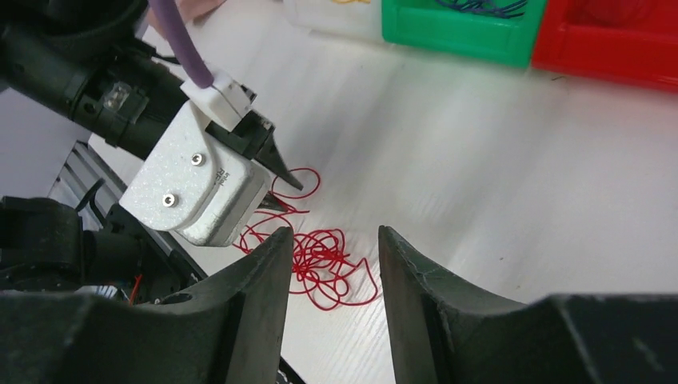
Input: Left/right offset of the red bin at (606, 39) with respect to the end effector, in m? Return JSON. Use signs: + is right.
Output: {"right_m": 0.157}
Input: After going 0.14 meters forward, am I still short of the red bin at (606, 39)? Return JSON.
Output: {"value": false}
